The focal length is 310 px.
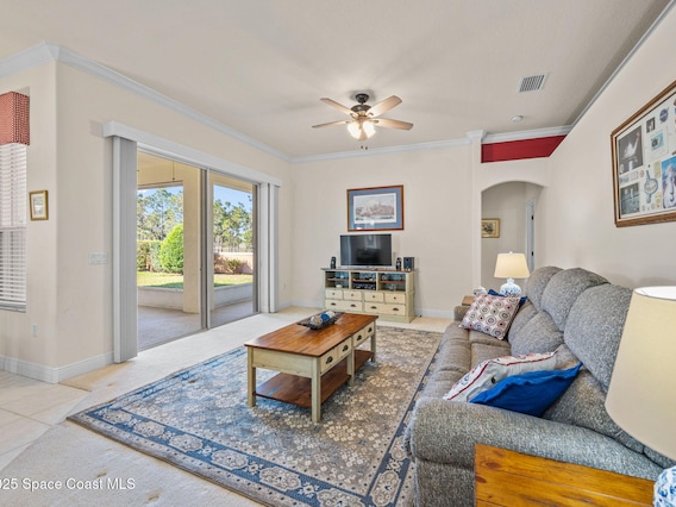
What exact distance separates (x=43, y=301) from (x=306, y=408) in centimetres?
255

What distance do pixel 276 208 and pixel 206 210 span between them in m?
1.45

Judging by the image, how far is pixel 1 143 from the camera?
2.97m

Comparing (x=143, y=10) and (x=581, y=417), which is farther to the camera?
(x=143, y=10)

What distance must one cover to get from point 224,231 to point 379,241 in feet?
8.12

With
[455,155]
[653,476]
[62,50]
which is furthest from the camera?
[455,155]

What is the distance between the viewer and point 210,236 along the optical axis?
14.4 ft

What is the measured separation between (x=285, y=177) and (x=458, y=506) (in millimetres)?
5500

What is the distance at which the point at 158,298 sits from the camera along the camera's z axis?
5.92 m

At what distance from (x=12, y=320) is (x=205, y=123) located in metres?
2.90

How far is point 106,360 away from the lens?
3.17 m

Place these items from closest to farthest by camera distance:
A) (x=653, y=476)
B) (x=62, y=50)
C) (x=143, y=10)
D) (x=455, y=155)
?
(x=653, y=476), (x=143, y=10), (x=62, y=50), (x=455, y=155)

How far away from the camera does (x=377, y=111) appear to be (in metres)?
3.17

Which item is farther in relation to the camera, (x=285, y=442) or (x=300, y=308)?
(x=300, y=308)

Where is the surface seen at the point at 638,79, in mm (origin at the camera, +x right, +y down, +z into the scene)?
(2082, -1207, 2039)

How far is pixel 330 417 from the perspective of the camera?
2159 mm

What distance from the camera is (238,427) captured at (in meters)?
2.07

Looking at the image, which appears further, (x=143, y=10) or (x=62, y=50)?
(x=62, y=50)

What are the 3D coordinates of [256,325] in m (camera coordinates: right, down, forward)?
(-1.17, 1.05, 4.63)

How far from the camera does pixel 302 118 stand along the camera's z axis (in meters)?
4.11

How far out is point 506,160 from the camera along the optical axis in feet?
14.5

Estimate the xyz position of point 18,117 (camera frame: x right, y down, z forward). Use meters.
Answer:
(-2.82, -1.21, 2.92)

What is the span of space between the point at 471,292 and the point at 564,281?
2.87 m
